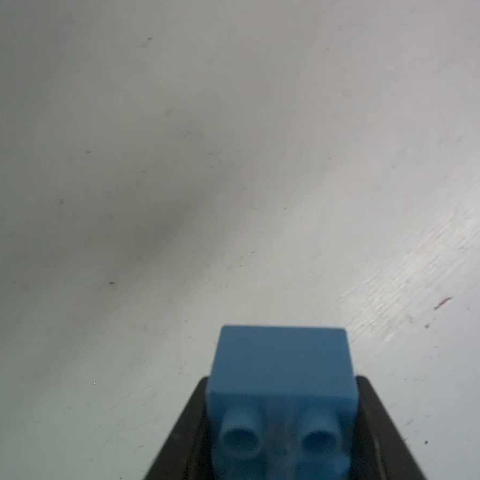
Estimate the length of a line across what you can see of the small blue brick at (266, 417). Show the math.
Physical size ~ 3.1 cm
Endpoints: (207, 416), (355, 420)
Size in pixels = sqrt((355 - 207)**2 + (420 - 416)**2) = 148 px
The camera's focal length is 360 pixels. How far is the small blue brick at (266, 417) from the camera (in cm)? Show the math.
Depth = focal length * physical size / size in pixels = 360 * 3.1 / 148 = 7.5 cm
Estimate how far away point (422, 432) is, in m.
0.194
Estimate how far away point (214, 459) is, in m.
0.079
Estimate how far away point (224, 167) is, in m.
0.178
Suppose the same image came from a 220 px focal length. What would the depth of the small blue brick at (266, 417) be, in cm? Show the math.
Depth = focal length * physical size / size in pixels = 220 * 3.1 / 148 = 4.6 cm
